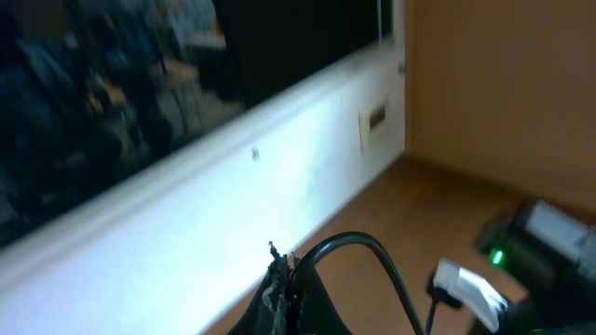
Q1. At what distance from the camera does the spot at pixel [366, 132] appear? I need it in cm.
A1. 90.7

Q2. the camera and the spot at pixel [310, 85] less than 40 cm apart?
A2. no

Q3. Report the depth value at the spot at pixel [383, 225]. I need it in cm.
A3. 85.2

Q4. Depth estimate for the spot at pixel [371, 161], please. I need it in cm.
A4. 98.0

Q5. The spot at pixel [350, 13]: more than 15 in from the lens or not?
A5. yes

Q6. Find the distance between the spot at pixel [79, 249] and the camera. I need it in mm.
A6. 459

